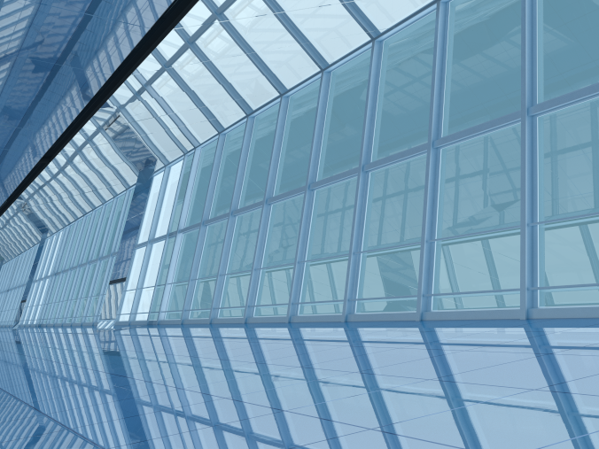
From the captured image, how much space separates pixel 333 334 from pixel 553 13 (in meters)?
46.3

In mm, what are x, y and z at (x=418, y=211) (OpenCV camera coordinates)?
(6314, -727, 41643)

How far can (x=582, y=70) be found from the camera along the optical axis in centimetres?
5032

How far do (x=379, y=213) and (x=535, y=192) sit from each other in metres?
31.1

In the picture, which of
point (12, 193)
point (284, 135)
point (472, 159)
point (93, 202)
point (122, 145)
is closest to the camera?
point (122, 145)

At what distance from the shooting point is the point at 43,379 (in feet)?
29.8

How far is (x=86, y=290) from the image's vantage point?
169 feet

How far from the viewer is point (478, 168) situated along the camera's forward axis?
45048 mm

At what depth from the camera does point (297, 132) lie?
130 ft

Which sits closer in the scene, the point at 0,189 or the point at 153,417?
the point at 153,417

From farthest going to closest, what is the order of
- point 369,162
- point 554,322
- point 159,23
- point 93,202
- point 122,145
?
point 93,202 > point 122,145 > point 369,162 > point 159,23 > point 554,322

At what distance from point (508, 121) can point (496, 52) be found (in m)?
41.1

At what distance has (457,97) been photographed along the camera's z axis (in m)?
45.7

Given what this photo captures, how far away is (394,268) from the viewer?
39.8 m

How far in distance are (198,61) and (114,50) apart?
1.68m

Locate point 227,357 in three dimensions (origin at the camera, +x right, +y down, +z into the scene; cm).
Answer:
(-76, 131, 884)

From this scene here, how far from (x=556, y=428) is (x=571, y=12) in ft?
173

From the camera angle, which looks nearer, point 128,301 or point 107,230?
point 128,301

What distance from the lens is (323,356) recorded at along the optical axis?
7.60 meters

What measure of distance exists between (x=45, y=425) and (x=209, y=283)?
1230 inches

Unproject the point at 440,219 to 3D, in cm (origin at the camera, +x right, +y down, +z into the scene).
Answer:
(763, -33, 4257)

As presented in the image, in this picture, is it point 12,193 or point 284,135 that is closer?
point 12,193

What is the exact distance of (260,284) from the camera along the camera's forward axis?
3559 centimetres
